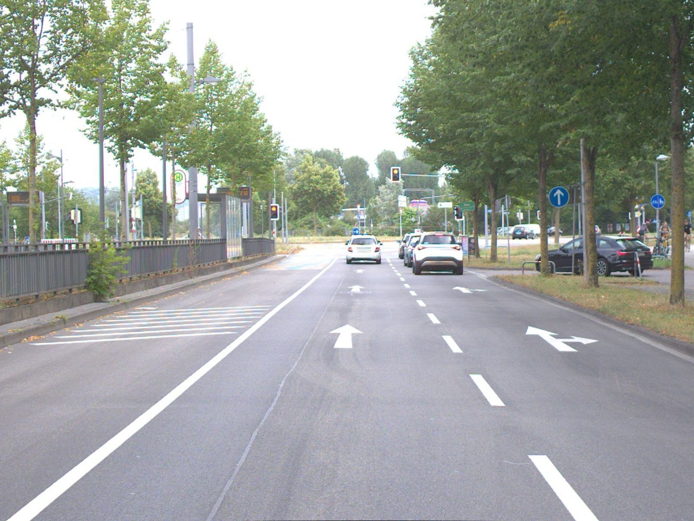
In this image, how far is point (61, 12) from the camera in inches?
1065

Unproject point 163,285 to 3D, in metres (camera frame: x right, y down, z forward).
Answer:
(-4.56, 0.63, 37.01)

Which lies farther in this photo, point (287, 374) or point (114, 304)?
point (114, 304)

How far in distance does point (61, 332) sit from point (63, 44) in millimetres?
7371

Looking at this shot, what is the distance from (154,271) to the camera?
36539mm

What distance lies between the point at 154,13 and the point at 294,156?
2985 cm

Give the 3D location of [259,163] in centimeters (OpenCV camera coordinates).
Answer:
(-396, -435, 6705)

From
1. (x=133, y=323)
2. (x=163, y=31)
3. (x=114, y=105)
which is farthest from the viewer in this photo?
(x=163, y=31)

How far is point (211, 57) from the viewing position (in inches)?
2267

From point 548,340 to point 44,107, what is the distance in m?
11.5

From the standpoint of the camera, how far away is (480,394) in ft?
47.3

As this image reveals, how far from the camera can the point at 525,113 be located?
39.4m

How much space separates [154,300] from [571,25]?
1057 cm

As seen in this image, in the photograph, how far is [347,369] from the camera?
54.9 feet

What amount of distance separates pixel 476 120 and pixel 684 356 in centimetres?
2823

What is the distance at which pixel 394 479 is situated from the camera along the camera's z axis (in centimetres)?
928

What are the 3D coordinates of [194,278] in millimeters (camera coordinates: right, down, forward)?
(-4413, 510, 42976)

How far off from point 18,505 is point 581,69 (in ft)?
69.2

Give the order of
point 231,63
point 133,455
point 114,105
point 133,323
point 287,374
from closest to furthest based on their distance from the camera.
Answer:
point 133,455
point 287,374
point 133,323
point 114,105
point 231,63

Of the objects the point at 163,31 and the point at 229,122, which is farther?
the point at 229,122

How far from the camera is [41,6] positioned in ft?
87.3

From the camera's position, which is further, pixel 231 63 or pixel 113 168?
pixel 231 63

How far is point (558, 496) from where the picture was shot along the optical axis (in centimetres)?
873
